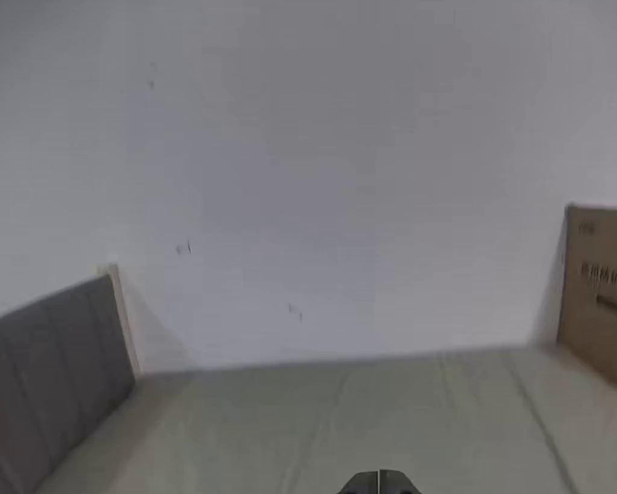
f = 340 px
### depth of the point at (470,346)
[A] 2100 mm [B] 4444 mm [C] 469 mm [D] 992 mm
D

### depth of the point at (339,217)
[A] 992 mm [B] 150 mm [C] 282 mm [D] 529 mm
A

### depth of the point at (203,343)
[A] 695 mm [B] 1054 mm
B

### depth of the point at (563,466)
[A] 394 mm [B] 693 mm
A

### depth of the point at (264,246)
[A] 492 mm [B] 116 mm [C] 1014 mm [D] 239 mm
C

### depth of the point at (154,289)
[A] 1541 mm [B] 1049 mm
B

